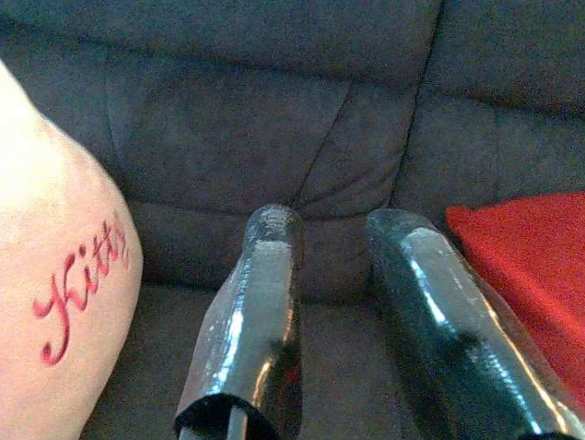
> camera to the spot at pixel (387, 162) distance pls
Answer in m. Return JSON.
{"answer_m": 0.487}
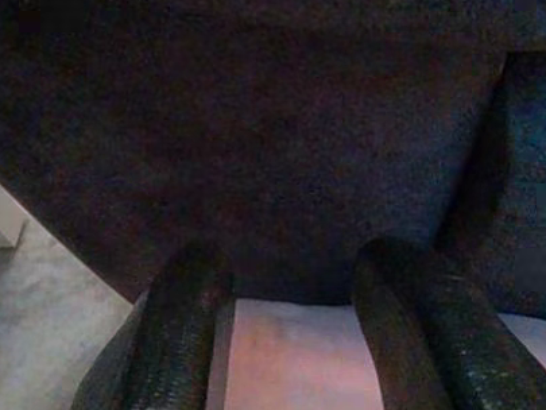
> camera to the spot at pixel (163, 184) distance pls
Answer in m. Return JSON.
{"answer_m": 0.233}
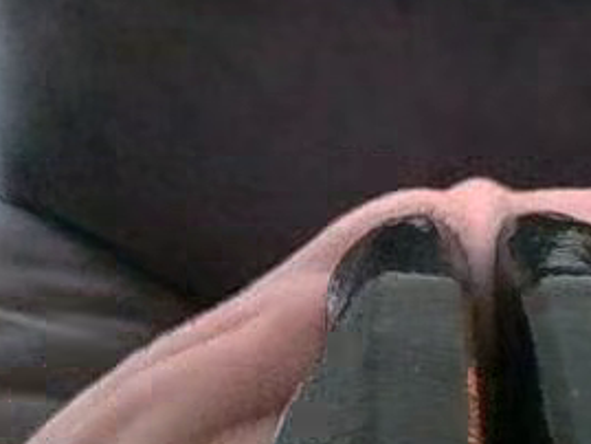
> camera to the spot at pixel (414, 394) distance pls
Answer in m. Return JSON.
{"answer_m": 0.063}
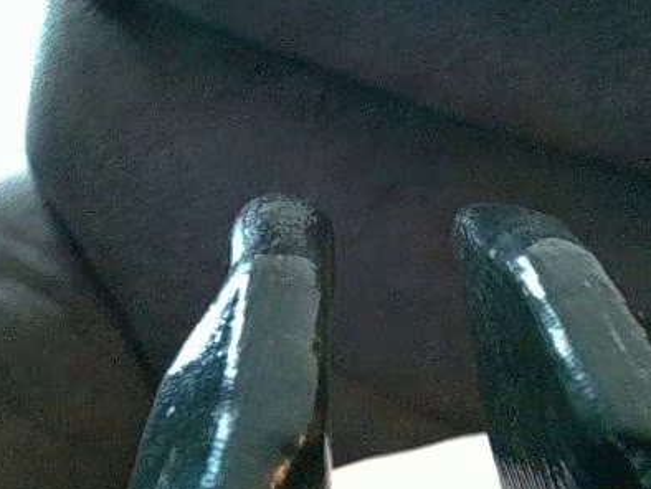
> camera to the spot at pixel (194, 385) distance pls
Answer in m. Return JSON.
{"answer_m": 0.061}
